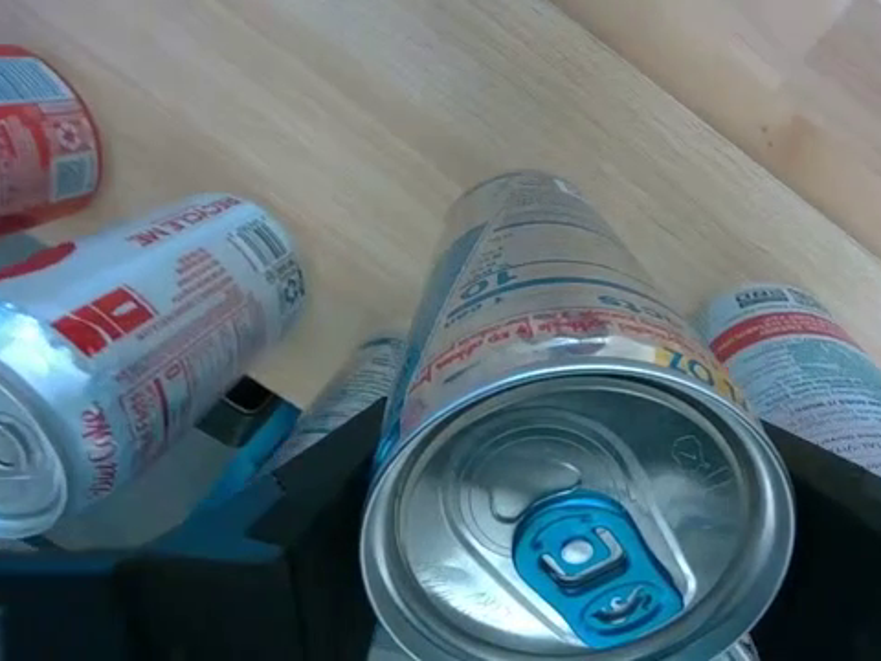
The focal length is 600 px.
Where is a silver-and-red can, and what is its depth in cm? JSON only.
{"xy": [107, 369], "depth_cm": 14.3}
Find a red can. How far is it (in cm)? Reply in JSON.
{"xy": [4, 118], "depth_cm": 19.0}
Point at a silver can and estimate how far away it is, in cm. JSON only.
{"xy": [564, 423], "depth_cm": 7.0}
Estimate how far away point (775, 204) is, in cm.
21.0
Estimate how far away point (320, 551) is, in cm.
6.7
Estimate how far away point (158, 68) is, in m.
0.219
